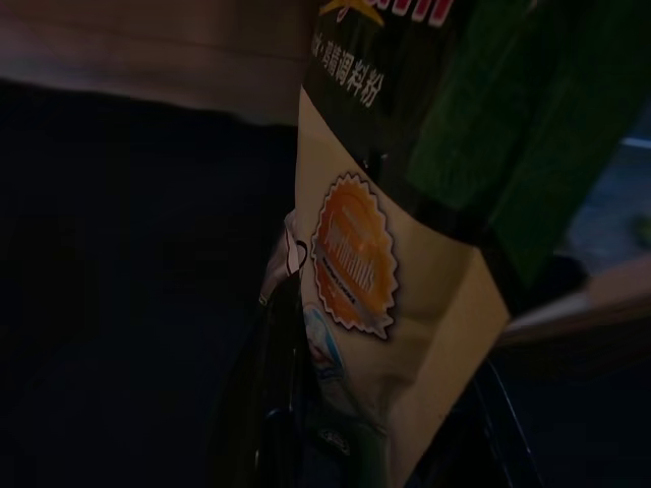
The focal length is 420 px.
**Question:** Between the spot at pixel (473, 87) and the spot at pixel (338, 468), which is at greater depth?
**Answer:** Looks like the spot at pixel (338, 468).

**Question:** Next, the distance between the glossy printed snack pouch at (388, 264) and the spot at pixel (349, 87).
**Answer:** 2.9 cm or so.

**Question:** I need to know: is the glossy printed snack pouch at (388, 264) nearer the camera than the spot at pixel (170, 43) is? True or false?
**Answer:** true

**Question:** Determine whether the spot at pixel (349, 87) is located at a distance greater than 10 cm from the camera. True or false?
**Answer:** false

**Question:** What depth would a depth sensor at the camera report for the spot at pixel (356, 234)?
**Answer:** 6.2 cm.

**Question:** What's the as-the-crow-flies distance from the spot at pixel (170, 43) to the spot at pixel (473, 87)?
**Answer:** Roughly 91.8 cm in a straight line.

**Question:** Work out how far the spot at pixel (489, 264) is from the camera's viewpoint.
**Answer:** The spot at pixel (489, 264) sits about 5.5 cm away.

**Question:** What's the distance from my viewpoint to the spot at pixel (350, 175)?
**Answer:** Close to 6.4 cm.

